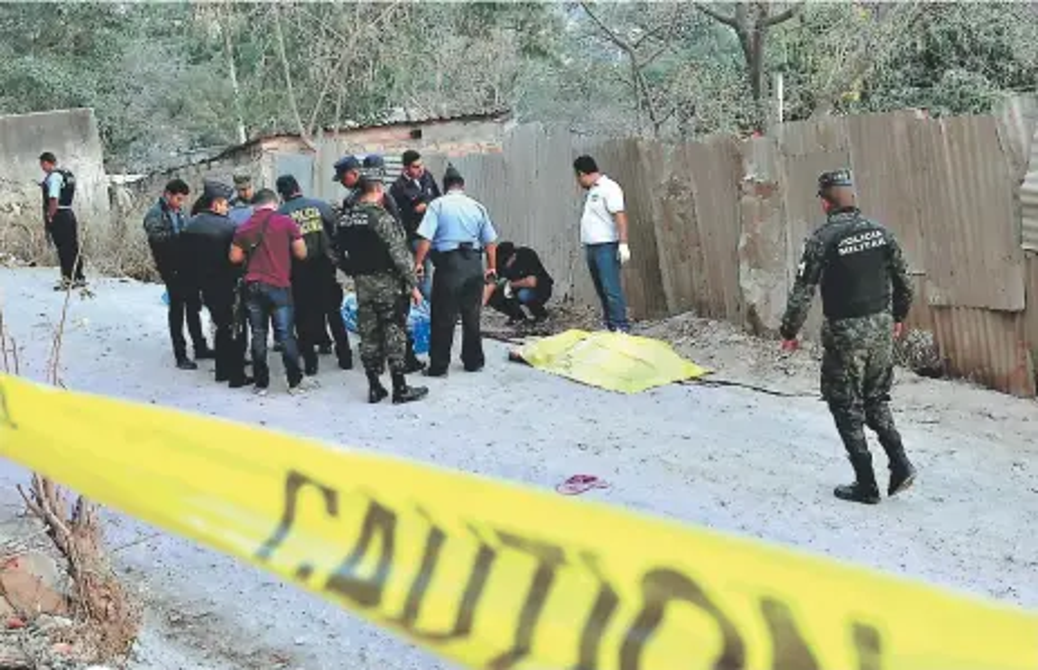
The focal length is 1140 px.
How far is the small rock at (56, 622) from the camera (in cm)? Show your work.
Opposite edges: (34, 622), (72, 624)
True size: about 13.8 cm
Size in the image = sqrt((72 - 34)^2 + (624 - 622)^2) = 38 px
Distance from the camera = focal length * true size / size in the image = 1140 * 13.8 / 38 = 414.0 cm
